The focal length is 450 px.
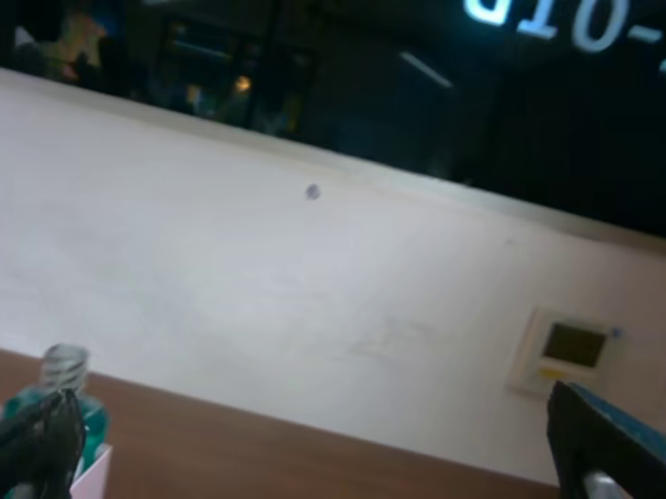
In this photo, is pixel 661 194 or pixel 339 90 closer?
pixel 339 90

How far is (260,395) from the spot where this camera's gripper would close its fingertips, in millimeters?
595

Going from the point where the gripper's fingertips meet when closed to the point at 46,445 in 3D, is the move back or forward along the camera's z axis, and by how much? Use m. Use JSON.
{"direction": "back", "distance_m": 0.017}

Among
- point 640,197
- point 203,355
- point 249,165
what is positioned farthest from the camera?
point 640,197

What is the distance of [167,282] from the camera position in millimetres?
619

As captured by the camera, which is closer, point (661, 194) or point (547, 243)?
point (547, 243)

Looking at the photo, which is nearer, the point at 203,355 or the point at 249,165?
the point at 249,165

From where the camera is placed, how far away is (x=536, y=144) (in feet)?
2.181

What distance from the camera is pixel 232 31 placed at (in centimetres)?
61.3

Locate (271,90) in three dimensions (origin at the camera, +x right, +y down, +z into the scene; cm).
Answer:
(-8.8, -22.5, 63.0)

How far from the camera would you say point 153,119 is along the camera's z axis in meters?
0.594

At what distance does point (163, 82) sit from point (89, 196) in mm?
190

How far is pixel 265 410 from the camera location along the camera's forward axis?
657 mm

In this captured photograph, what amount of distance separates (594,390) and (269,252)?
504 millimetres

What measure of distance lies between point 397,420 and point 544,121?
481 mm

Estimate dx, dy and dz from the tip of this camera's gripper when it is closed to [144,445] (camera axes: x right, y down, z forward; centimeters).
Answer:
(-21.3, 19.5, 41.6)

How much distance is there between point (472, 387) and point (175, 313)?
43.9 cm

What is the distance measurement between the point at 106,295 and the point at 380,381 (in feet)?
1.354

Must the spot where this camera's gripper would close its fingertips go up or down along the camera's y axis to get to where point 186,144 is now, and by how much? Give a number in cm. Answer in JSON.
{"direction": "up", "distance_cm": 17.5}

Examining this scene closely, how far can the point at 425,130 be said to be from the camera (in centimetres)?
65.2

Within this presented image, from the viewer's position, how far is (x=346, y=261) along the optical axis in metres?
0.625

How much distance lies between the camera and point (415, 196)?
62.4 cm

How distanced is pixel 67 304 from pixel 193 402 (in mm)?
230

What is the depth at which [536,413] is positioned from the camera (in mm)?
675

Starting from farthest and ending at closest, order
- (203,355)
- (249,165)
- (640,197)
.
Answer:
(640,197)
(203,355)
(249,165)

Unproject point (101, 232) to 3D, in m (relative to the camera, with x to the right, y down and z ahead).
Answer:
(-0.322, -0.024, 0.603)

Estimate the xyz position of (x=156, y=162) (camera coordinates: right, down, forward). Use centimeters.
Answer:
(-23.9, -11.7, 59.1)
